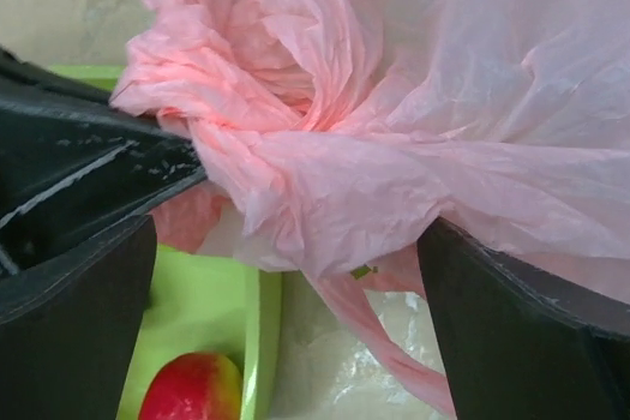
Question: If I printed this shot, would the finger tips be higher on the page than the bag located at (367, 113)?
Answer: No

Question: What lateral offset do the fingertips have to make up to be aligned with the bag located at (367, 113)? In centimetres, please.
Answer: Right by 2.5 cm

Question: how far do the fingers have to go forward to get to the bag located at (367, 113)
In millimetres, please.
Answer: 29 mm

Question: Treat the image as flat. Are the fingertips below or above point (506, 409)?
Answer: Above

